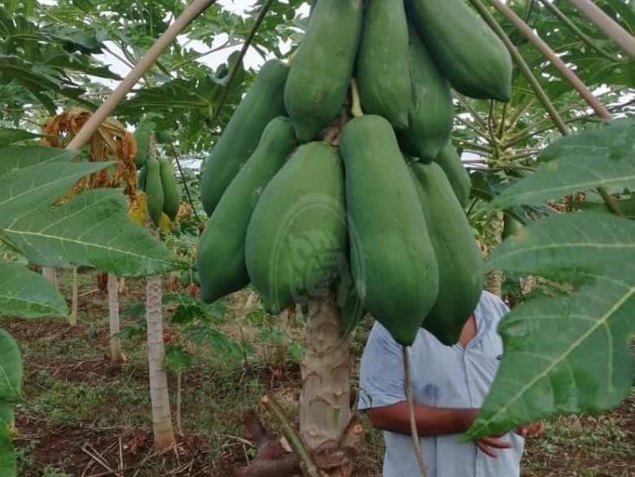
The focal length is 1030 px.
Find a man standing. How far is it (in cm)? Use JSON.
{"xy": [441, 400], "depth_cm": 272.7}
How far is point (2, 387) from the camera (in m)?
1.621
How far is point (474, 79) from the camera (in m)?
1.932
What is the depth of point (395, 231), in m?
1.777
